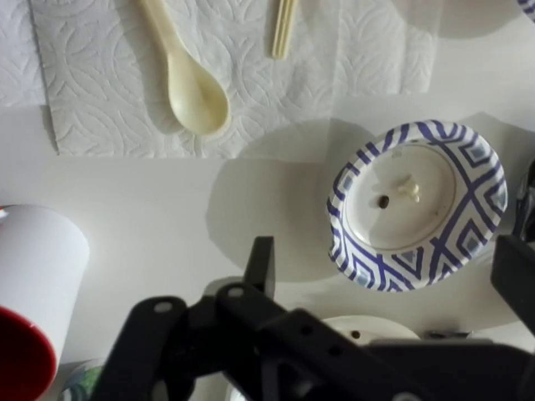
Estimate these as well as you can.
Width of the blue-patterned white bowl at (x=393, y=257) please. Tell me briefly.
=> It measures about 14.3 centimetres.
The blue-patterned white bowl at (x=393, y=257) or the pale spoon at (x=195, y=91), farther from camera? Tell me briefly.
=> Probably the blue-patterned white bowl.
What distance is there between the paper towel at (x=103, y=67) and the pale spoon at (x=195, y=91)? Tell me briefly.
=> Approximately 5.6 centimetres.
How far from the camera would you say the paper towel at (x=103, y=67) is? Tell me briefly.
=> The paper towel at (x=103, y=67) sits about 25.5 centimetres away.
